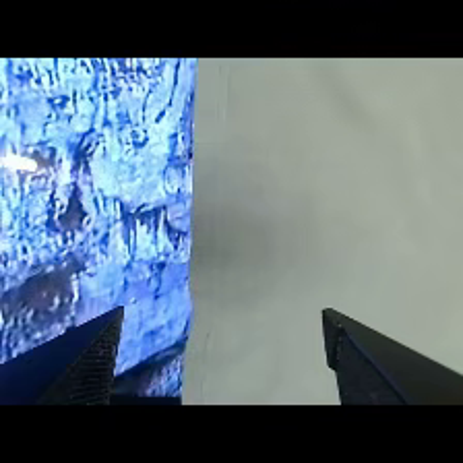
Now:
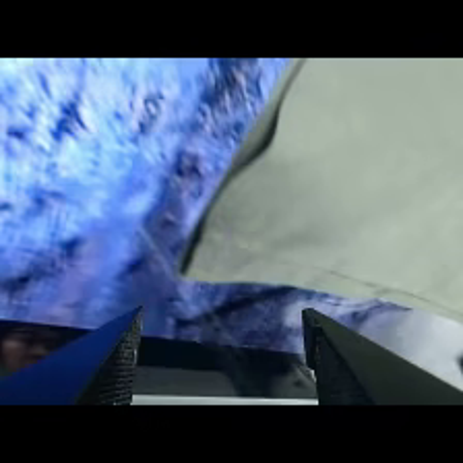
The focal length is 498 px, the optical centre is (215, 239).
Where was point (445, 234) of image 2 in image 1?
[385, 269]
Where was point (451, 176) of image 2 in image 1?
[370, 219]
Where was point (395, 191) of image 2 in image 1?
[319, 239]
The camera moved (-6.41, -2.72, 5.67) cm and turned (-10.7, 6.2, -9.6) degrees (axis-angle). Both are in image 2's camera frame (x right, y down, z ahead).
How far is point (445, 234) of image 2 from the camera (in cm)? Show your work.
Same point in image 1: (385, 269)
Lens distortion: small
Corrected for the turn = (385, 269) rotated by (10.7, -6.2, 9.6) degrees = (328, 199)
Parallax in x = 328 − 445 = -117 px
Pixels from centre = 328 − 215 = 113 px
Depth = (focal length × move right − pixels from centre × move ahead) / parallax = (498 × (-6.41) − 113 × 5.67) / (-117) = (-3192.18 − 640.71) / (-117) = -3832.89 / (-117) = 32.8 cm
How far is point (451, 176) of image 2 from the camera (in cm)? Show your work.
Same point in image 1: (370, 219)
Lens distortion: small
Corrected for the turn = (370, 219) rotated by (10.7, -6.2, 9.6) degrees = (324, 148)
Parallax in x = 324 − 451 = -127 px
Pixels from centre = 324 − 215 = 109 px
Depth = (focal length × move right − pixels from centre × move ahead) / parallax = (498 × (-6.41) − 109 × 5.67) / (-127) = (-3192.18 − 618.03) / (-127) = -3810.21 / (-127) = 30.0 cm
